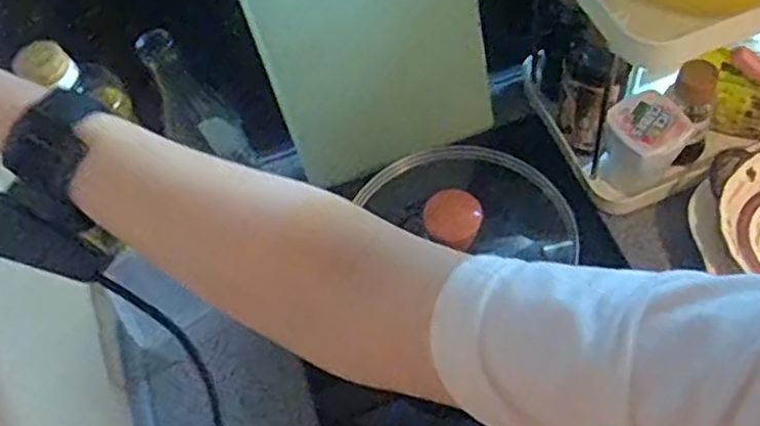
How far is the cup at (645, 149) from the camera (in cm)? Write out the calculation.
Edges: (668, 96), (606, 183)
Real size ≈ 9.6 cm
Apparent size = √((668 - 606)² + (183 - 96)²) = 107 px
Focal length ≈ 720 px
Distance = focal length · real size / apparent size = 720 · 9.6 / 107 = 64.6 cm
